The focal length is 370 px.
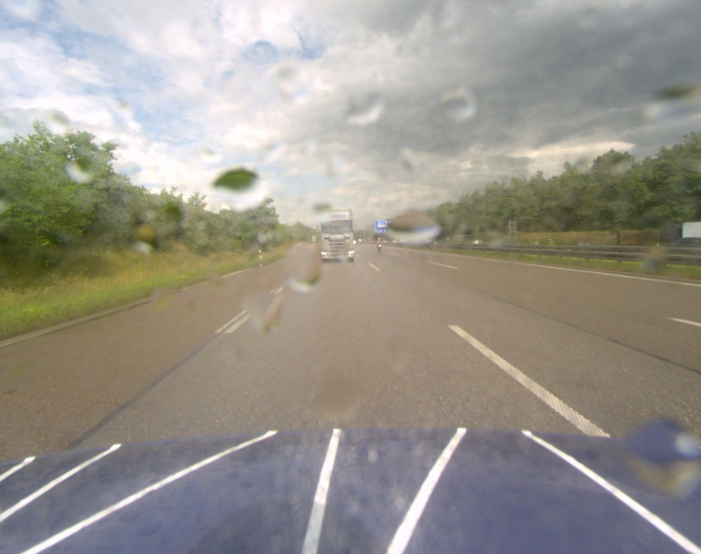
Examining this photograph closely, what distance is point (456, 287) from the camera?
11.9 m

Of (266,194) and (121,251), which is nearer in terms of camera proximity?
(121,251)

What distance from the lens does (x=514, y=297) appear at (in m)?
9.92

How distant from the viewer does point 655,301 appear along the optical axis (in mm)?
8977

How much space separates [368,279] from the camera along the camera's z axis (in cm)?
1560

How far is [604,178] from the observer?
6069cm

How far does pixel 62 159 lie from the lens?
18.3 m

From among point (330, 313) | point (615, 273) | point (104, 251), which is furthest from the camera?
point (104, 251)

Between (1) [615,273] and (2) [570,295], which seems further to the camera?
(1) [615,273]

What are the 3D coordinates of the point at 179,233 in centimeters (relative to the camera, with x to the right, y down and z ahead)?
(-1577, -405, 3303)

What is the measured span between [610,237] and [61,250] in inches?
3315

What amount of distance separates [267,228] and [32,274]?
37.0 m

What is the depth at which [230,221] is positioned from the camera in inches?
1904

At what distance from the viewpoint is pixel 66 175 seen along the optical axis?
57.0 ft

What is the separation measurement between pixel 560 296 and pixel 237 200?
1867 inches

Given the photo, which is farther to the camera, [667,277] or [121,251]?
[121,251]

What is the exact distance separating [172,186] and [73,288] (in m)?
21.6

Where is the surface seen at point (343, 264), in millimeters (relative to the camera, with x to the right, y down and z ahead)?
(-550, -944, 25014)

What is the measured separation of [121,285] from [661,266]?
2028 centimetres

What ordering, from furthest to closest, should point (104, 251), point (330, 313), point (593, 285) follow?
point (104, 251) → point (593, 285) → point (330, 313)

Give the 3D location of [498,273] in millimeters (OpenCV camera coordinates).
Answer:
(6353, -224, 16204)

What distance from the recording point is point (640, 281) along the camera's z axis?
40.1 ft

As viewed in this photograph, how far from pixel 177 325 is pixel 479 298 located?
736 cm
